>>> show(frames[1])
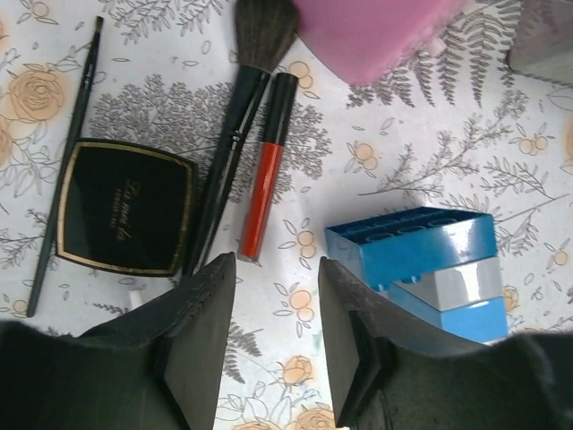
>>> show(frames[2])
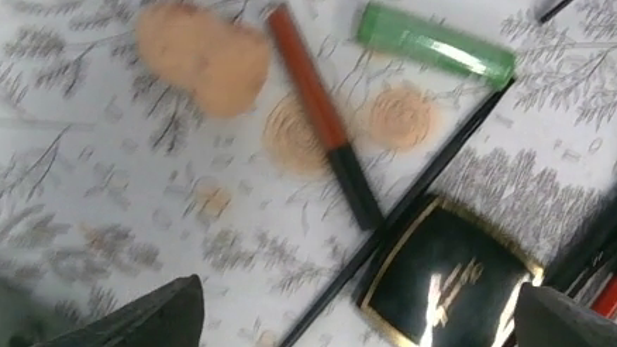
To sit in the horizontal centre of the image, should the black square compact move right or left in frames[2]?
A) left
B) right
A
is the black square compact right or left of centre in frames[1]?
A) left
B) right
A
